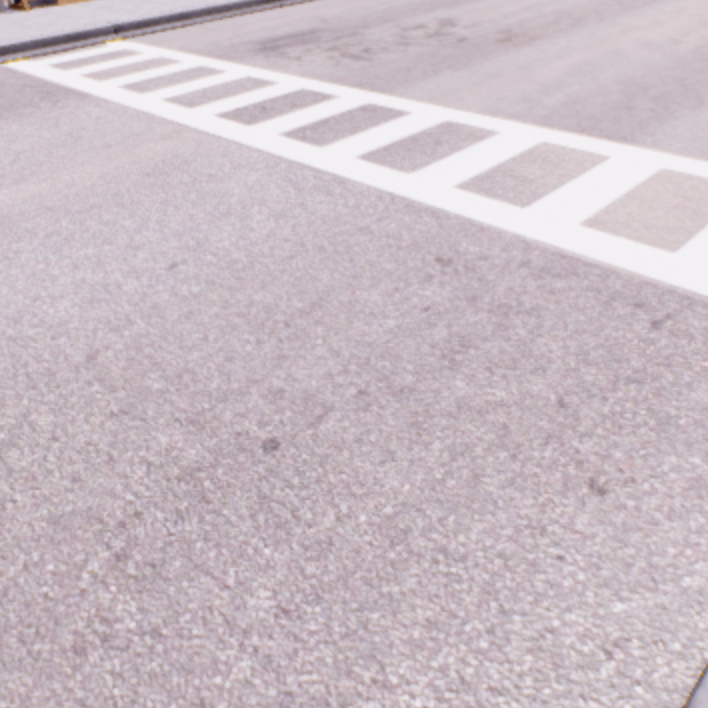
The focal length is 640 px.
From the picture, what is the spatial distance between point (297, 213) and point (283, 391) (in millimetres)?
2797

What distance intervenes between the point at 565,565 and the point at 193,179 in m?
5.77

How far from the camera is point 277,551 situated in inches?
128

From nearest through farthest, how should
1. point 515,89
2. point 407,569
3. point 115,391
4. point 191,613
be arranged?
1. point 191,613
2. point 407,569
3. point 115,391
4. point 515,89

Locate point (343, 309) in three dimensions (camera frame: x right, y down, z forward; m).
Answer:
(-0.11, -0.36, 5.04)

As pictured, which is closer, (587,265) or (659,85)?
(587,265)

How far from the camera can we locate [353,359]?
4.53 metres

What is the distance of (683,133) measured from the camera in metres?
8.27

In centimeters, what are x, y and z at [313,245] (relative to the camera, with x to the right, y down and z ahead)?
(-41, -102, 590)

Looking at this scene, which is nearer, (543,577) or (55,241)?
(543,577)

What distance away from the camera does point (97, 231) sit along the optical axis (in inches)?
241

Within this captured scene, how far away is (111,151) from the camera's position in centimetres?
801

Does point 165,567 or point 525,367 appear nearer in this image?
point 165,567

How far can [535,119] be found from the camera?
8810mm

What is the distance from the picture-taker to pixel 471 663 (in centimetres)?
285

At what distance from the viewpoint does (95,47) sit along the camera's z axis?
13494 millimetres

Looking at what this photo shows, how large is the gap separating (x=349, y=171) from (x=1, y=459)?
5.05 metres

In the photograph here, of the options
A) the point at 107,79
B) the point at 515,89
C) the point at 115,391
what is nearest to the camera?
the point at 115,391

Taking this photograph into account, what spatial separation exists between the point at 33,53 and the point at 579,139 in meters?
11.4

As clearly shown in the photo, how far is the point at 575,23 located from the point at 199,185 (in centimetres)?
1081

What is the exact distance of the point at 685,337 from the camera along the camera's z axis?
15.7 feet

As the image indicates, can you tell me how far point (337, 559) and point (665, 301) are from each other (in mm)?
3430

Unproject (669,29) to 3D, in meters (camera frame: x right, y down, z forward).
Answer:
(6.15, -6.48, 13.29)
